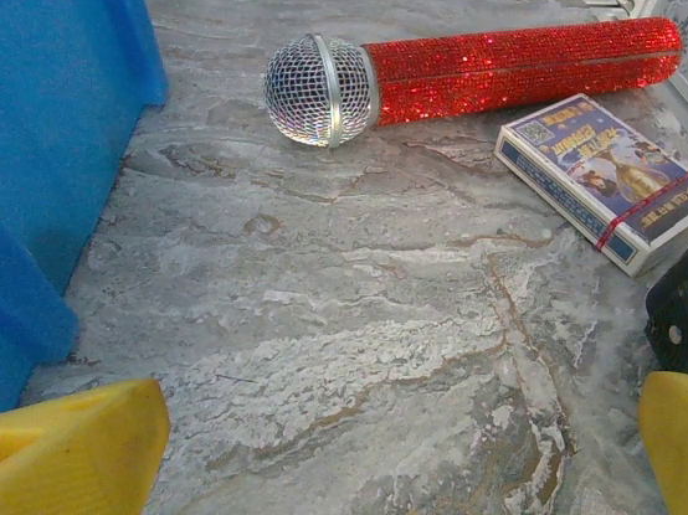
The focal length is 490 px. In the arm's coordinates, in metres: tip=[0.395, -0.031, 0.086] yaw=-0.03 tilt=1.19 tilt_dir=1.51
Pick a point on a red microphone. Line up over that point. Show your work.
Red microphone: pixel (332, 87)
Going straight down, the gripper lands at: (387, 493)
Offset right in the picture ≈ -0.027 m
Offset up in the picture ≈ 0.141 m
Picture right, in the arm's axes = (cos(yaw), sin(yaw)) = (cos(-0.03), sin(-0.03)) = (1.000, -0.030)
Picture up, in the arm's axes = (-sin(yaw), cos(yaw)) = (0.030, 1.000)
Move = offset right * picture right + offset up * picture up = -0.027 * (1.000, -0.030) + 0.141 * (0.030, 1.000) = (-0.023, 0.142) m
Goal = tip + move = (0.395, -0.031) + (-0.023, 0.142) = (0.372, 0.111) m
Distance to move = sqrt((-0.023)^2 + 0.142^2) = 0.144 m
Lined up already (within 0.02 m)? 0.144 >= 0.02, so no
